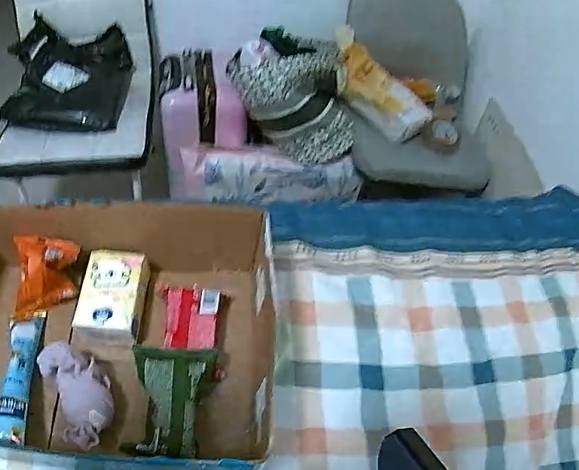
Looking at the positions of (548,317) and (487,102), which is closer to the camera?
(548,317)

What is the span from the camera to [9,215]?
0.450 meters

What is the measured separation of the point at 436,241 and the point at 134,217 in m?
0.408

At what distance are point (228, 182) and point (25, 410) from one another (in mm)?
960

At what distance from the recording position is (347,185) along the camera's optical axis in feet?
4.384

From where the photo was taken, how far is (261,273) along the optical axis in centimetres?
48.2

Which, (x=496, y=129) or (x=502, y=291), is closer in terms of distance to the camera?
(x=502, y=291)

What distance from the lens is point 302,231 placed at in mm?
620

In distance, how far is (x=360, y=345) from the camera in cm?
52.4

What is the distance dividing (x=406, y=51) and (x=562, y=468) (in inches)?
47.87

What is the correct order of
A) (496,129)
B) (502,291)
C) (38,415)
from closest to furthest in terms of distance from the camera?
(38,415) < (502,291) < (496,129)

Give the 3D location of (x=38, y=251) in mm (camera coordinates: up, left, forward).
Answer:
(-13, 270, 453)

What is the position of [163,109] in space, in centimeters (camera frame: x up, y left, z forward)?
(35.1, 33.0, 121.5)

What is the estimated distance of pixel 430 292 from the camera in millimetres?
583

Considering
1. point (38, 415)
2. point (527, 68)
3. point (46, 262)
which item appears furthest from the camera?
point (527, 68)

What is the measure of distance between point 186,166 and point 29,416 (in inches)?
36.25

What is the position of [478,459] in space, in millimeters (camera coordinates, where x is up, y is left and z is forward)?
(-239, -228, 455)

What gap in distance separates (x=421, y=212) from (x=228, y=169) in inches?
27.53

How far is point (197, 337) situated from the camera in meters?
0.464

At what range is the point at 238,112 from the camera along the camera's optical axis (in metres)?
1.248

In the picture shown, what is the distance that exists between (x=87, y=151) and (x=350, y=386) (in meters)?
0.950

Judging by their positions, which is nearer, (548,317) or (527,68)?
(548,317)

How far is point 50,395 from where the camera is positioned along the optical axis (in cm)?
42.4
